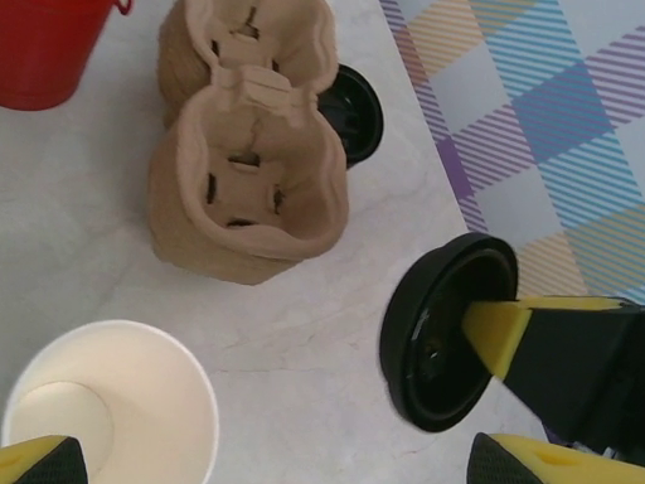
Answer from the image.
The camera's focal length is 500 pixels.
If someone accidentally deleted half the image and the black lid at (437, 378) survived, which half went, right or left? Left
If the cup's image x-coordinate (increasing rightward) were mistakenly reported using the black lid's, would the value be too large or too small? Too large
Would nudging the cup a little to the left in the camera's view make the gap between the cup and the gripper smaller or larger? Larger
